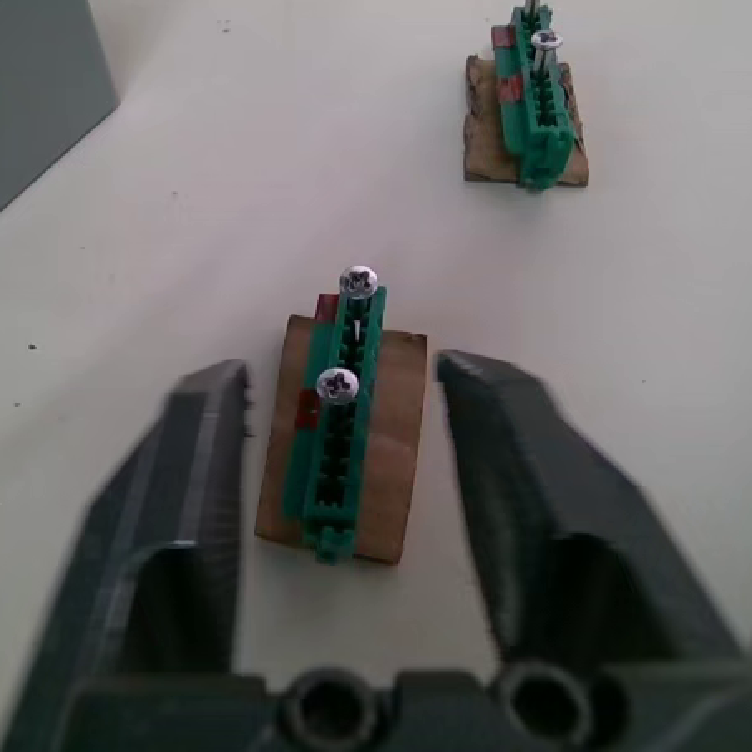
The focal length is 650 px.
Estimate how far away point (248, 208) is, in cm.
14.1
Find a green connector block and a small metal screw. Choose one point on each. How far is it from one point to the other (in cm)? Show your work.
Green connector block: pixel (535, 113), depth ≈ 13.6 cm
Small metal screw: pixel (336, 385), depth ≈ 10.2 cm
Gap across the image ≈ 7.1 cm
Depth gap = 13.6 - 10.2 = 3.4 cm
Straight-line distance = sqrt(gap across the image^2 + depth gap^2) = sqrt(7.1^2 + 3.4^2) = 7.9 cm
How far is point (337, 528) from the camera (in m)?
0.099
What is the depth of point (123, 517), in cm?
6.7
